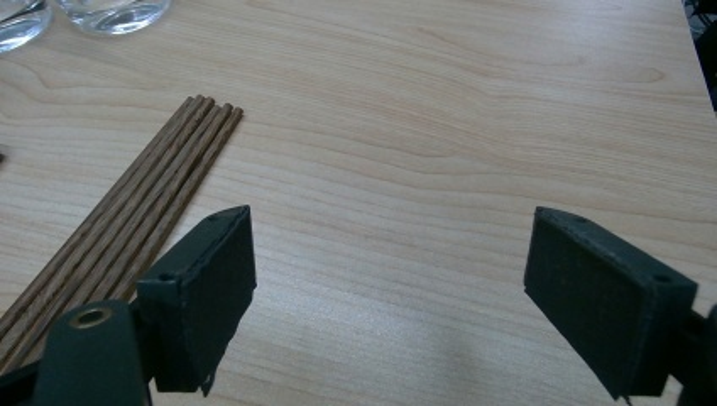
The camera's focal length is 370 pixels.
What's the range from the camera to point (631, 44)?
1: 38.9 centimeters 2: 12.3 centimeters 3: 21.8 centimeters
3
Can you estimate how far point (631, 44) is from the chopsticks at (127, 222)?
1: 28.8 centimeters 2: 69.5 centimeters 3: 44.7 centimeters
1
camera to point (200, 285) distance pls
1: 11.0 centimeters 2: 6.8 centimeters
2
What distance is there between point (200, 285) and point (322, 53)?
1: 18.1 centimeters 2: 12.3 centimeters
1
